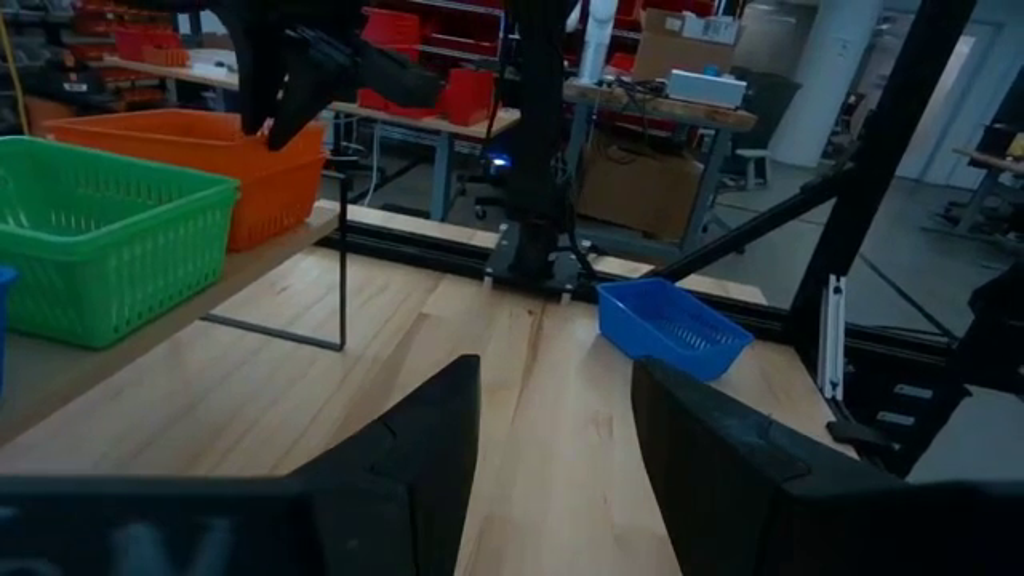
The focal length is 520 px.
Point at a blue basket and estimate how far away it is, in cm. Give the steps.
Position in the image: (634, 320)
Opposite edges: (599, 286), (726, 370)
Apparent size = sqrt((726 - 599)**2 + (370 - 286)**2) = 152 px
Real size ~ 17.6 cm
Distance from the camera = focal length * real size / apparent size = 520 * 17.6 / 152 = 60.2 cm
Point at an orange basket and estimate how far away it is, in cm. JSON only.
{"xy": [162, 141], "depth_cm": 34.0}
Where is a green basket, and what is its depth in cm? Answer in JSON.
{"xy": [87, 215], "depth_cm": 33.1}
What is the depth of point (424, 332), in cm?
59.7
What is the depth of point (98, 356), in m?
0.25
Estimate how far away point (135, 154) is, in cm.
34.8
